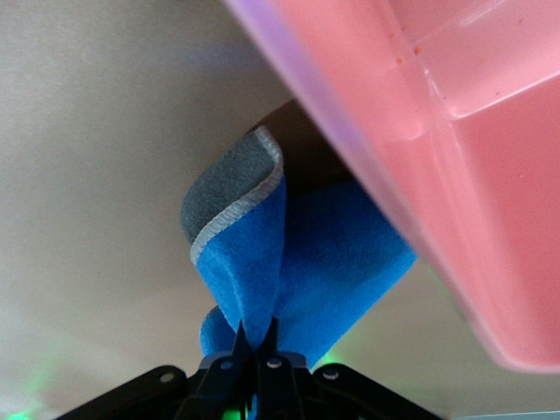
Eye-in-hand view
Query: Relative to the camera, is the point at <340, 187> nearer than the point at <349, 126>? Answer yes or no.
Result: No
Query: Is the distance from the camera to the point at <213, 189> greater than the distance to the point at <212, 57>? Answer yes or no.
Result: Yes
Query: Which of the cloth at pixel <289, 254> and the point at <404, 117> is at the greater distance from the camera?
Result: cloth at pixel <289, 254>
Query: Which is at less depth: the point at <451, 373> or the point at <351, 54>?
Result: point at <351, 54>
Query: For the log: distance between the point at <340, 187> and the cloth at pixel <289, 254> in cm? Just the number.
Result: 4.6
